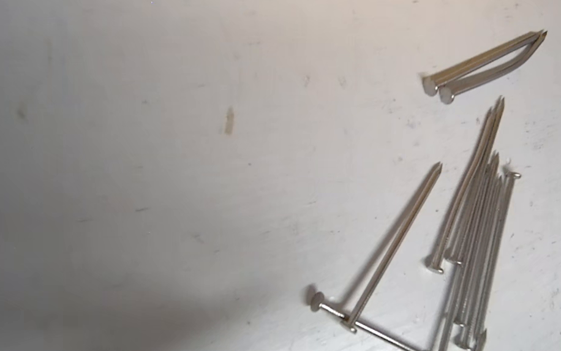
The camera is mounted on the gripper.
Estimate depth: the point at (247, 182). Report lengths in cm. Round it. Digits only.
14
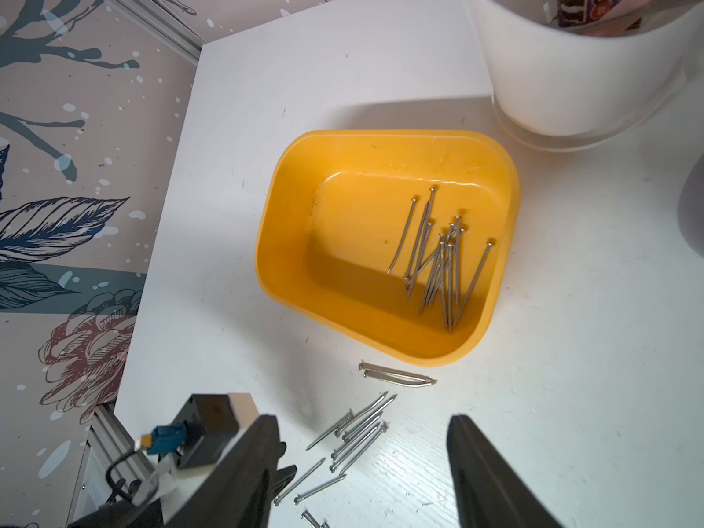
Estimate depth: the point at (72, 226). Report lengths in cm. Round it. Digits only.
54
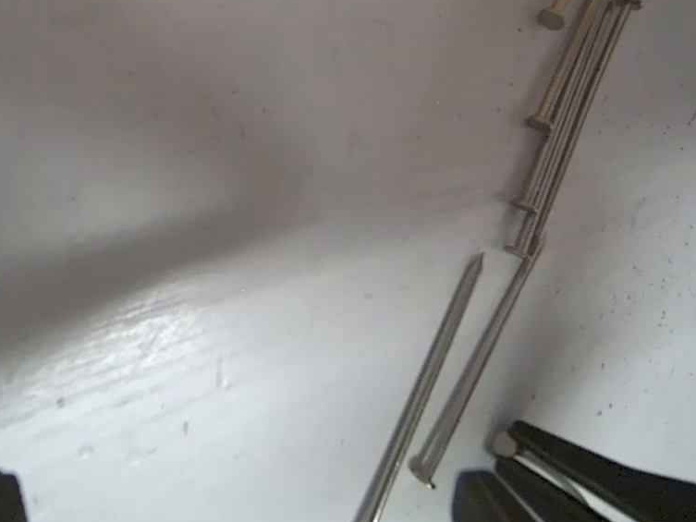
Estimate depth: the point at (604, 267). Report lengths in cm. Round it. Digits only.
22
